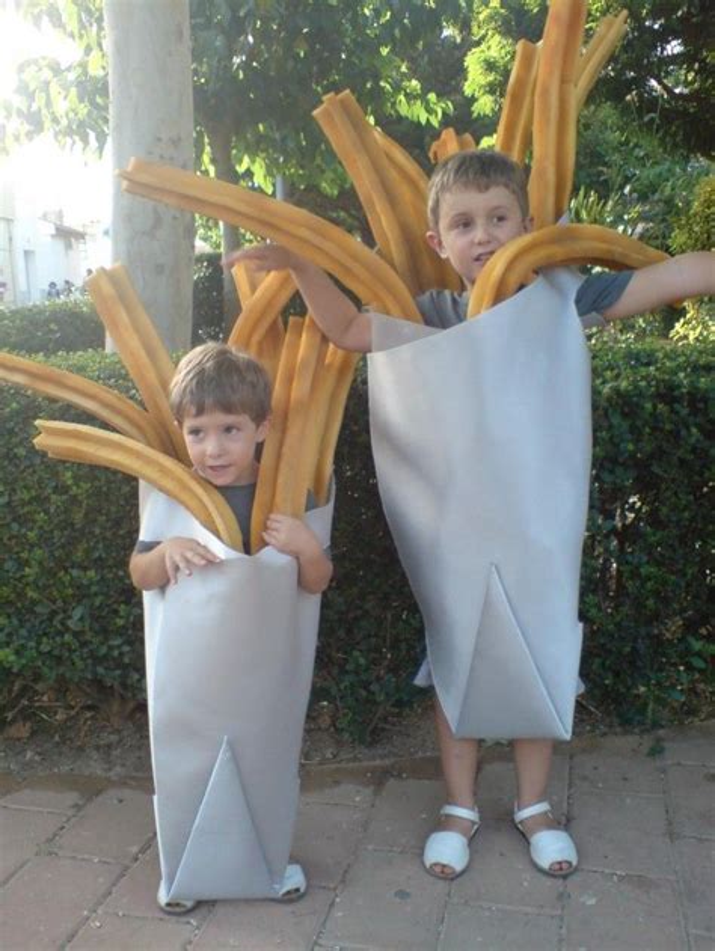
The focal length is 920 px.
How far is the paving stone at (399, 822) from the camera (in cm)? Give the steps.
Endpoints: (370, 818), (437, 818)
True size: about 19.8 cm
Size in the image = 437 - 370 = 67 px
Depth = focal length * true size / size in the image = 920 * 19.8 / 67 = 271.9 cm
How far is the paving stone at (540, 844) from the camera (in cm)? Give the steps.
Endpoints: (455, 842), (575, 845)
True size: about 30.9 cm
Size in the image = sqrt((575 - 455)^2 + (845 - 842)^2) = 120 px
Depth = focal length * true size / size in the image = 920 * 30.9 / 120 = 236.9 cm
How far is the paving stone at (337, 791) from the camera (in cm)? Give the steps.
Endpoints: (301, 792), (374, 795)
True size: about 22.3 cm
Size in the image = sqrt((374 - 301)^2 + (795 - 792)^2) = 73 px
Depth = focal length * true size / size in the image = 920 * 22.3 / 73 = 281.0 cm
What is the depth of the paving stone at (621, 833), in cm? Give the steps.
Endpoints: (572, 833), (667, 833)
True size: about 26.5 cm
Size in the image = 667 - 572 = 95 px
Depth = focal length * true size / size in the image = 920 * 26.5 / 95 = 256.6 cm
